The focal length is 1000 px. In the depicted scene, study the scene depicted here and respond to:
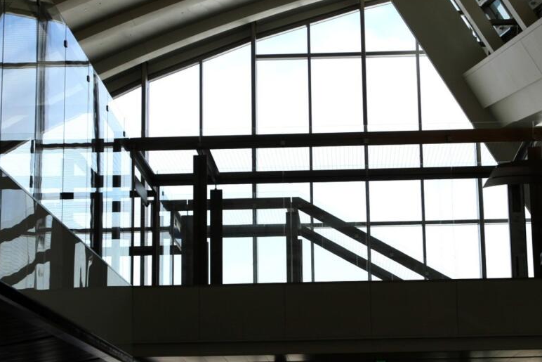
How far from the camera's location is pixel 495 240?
2046 centimetres

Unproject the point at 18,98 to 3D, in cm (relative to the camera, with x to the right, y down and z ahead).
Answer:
(-281, -91, 1134)

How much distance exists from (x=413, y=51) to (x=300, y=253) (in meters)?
17.8

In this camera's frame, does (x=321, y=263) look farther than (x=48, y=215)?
Yes

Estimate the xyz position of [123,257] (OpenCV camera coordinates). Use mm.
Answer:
(-2763, 1434, 18804)

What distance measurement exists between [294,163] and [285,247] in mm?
1874

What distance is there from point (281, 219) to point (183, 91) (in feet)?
56.5

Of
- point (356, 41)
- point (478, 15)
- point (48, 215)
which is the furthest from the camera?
point (356, 41)

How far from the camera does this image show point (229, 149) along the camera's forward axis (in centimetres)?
2156

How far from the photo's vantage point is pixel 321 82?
37.1m

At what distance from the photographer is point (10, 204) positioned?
10.7 metres

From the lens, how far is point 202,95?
122 ft

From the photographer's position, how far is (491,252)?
20.4m

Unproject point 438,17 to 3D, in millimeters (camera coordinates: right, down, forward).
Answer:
(5937, -5763, 35654)

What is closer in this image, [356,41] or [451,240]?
[451,240]

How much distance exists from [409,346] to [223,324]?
3813 mm

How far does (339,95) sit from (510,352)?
17.7m

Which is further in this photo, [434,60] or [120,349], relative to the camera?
[434,60]

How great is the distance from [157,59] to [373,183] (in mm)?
18148

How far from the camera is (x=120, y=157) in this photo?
1855 cm

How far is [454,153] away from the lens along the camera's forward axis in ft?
69.9

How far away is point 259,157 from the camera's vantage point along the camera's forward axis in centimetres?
2145

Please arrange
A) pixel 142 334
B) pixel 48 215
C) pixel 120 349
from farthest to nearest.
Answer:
pixel 142 334, pixel 120 349, pixel 48 215
